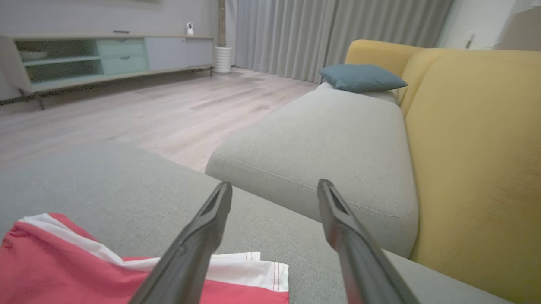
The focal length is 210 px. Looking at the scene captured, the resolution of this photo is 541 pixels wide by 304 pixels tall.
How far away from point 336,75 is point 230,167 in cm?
121.3

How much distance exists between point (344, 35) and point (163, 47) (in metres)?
2.428

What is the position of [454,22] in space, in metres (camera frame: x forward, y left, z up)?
(2.152, -1.861, 1.312)

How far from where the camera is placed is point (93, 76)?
1839 mm

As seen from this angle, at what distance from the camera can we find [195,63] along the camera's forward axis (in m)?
2.796

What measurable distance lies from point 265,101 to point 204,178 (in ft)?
6.342

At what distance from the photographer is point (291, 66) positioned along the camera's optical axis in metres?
3.668

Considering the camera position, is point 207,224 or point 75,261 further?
point 75,261

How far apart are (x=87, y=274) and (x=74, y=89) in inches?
103.70

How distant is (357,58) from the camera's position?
2.466 metres

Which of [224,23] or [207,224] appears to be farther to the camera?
[224,23]

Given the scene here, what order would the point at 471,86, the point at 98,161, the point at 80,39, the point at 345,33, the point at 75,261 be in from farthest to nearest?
the point at 345,33
the point at 80,39
the point at 471,86
the point at 98,161
the point at 75,261

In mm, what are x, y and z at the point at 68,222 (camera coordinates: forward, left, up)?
(219, 220, -76)

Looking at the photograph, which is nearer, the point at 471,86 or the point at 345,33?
the point at 471,86

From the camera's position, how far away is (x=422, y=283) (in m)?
0.266

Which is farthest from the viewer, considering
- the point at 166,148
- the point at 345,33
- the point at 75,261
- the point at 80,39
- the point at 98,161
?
the point at 345,33

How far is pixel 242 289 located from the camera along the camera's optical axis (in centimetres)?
21.6

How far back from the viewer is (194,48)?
8.909ft

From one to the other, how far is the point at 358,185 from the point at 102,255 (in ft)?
1.548

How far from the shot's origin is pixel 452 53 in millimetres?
973

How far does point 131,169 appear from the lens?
0.426 m

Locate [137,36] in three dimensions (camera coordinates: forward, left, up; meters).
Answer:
(2.062, 1.245, 1.091)

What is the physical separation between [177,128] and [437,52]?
170.1 centimetres
